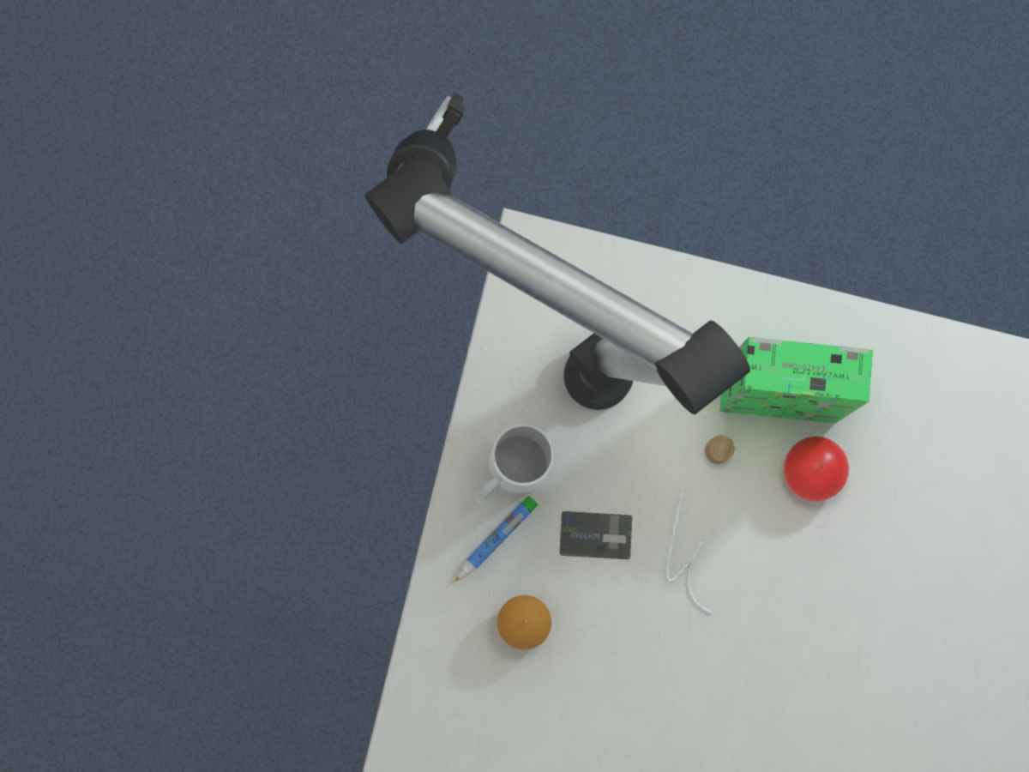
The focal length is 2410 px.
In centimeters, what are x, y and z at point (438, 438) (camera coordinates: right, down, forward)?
(-12.0, 8.4, 382.6)

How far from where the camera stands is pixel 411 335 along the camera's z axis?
12.615 feet

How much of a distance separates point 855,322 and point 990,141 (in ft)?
3.548

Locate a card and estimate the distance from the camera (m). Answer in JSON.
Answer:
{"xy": [595, 535], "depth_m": 2.912}

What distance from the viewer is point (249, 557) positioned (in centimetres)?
378.8

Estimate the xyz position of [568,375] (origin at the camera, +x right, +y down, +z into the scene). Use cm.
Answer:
(6.5, -1.3, 290.3)

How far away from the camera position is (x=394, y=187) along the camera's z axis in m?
2.449

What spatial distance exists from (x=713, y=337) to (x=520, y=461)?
0.633 m

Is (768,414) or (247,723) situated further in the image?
(247,723)

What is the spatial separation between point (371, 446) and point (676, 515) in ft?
3.276

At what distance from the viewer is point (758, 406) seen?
285.7 centimetres

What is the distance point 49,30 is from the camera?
12.738 feet

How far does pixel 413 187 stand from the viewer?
96.30 inches

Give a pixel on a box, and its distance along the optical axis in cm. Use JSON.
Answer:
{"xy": [800, 381], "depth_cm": 273.1}

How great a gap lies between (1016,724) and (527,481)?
2.159 feet

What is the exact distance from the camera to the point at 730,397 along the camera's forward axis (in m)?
2.848

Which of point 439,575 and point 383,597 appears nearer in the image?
point 439,575

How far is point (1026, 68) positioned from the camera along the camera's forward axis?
3.950 m

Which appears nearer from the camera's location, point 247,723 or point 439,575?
point 439,575
